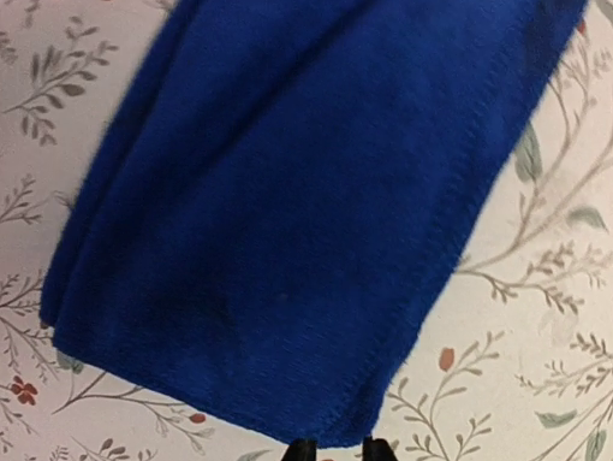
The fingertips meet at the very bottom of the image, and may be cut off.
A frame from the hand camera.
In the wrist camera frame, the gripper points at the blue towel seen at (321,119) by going up.
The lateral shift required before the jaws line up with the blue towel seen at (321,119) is 7 mm to the left.
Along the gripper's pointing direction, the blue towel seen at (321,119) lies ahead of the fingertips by 87 mm.
